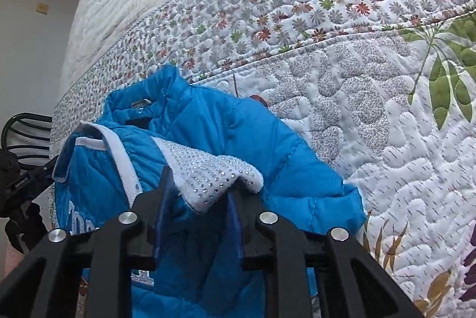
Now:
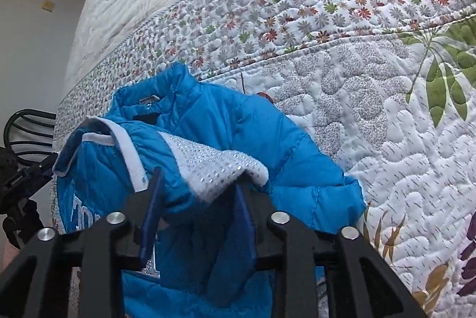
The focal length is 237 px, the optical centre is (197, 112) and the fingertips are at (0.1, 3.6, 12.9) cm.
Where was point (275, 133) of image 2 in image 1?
[269, 138]
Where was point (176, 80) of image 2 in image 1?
[167, 83]
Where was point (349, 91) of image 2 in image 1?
[348, 93]
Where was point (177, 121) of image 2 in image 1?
[169, 125]
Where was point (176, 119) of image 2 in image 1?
[167, 123]
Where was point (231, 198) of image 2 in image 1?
[224, 205]
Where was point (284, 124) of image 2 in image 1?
[278, 129]
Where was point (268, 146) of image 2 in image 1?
[262, 152]
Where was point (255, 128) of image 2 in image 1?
[249, 133]
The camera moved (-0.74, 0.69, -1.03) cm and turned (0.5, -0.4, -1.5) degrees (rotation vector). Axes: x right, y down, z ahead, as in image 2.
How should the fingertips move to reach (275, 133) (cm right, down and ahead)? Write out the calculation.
Match in image 1: (269, 138)
Lens distortion: small
Corrected for the turn = (269, 138) rotated by (-0.5, 0.4, 1.5) degrees = (270, 142)
Disparity in y = 142 - 133 = 9 px, too small to triangulate
Depth ≈ 18.2 cm
Right of the camera ≈ 6.2 cm
Down from the camera ≈ 1.7 cm
From the fingertips = (right, down, depth) - fingertips = (6.2, 1.7, 18.2) - (0.1, 3.6, 12.9) = (6.1, -1.9, 5.3) cm
Would the fingertips close on that exact spot? no
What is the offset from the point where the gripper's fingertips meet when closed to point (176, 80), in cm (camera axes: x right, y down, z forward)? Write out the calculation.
Match in image 1: (167, 83)
Lens distortion: small
Corrected for the turn = (167, 83) rotated by (-0.5, 0.4, 1.5) degrees = (169, 84)
Disparity in x = 169 - 176 = -7 px, too small to triangulate
Depth ≈ 28.3 cm
Right of the camera = (x - centre x) * depth / focal length = (176 - 197) * 28.3 / 237 = -2.5 cm
Down from the camera = (y - centre y) * depth / focal length = (80 - 112) * 28.3 / 237 = -3.8 cm
From the fingertips = (right, down, depth) - fingertips = (-2.5, -3.8, 28.3) - (0.1, 3.6, 12.9) = (-2.6, -7.4, 15.4) cm
Would the fingertips close on that exact spot? no
